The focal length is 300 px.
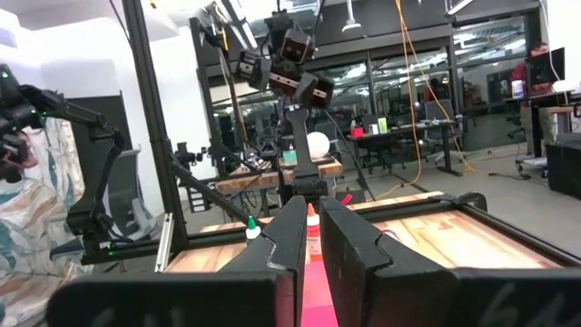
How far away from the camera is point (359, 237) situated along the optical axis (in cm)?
7.4

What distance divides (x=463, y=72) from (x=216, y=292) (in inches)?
228.54

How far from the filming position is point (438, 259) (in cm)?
52.7

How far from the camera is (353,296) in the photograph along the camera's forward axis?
0.07 meters

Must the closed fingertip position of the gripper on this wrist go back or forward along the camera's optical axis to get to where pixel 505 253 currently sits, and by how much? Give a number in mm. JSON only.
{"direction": "forward", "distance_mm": 398}

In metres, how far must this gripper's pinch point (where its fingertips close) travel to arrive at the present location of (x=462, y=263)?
0.51

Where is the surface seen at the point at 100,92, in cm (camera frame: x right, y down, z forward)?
(-213.5, -78.8, 332.4)

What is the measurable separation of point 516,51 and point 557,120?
1.80 metres

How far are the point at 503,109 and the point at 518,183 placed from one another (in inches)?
73.50

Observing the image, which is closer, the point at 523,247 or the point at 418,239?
the point at 523,247

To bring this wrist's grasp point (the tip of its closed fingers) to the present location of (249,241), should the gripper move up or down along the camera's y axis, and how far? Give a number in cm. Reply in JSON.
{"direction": "down", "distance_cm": 13.4}

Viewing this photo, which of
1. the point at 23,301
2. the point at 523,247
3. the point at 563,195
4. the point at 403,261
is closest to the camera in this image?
the point at 403,261

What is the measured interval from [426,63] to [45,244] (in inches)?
215.90

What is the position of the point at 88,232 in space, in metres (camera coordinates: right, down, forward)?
(-0.545, 0.195, 0.798)

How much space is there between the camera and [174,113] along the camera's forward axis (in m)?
3.65

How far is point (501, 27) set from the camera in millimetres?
4700

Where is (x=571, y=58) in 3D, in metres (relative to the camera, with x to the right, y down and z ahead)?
(3.455, -1.255, 3.572)

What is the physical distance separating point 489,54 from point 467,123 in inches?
44.64

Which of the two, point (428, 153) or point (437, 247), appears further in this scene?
point (428, 153)

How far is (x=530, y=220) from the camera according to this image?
252.8 cm

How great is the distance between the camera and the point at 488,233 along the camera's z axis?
0.59 m

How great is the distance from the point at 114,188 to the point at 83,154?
1.37 m

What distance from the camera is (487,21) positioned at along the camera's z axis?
470.3 cm

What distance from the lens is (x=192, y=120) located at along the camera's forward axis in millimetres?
3669

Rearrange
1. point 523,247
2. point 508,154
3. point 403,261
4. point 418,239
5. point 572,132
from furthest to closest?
1. point 508,154
2. point 572,132
3. point 418,239
4. point 523,247
5. point 403,261

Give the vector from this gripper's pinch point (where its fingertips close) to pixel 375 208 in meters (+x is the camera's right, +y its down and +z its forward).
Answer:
(0.229, 0.110, 0.703)

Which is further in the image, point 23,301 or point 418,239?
point 23,301
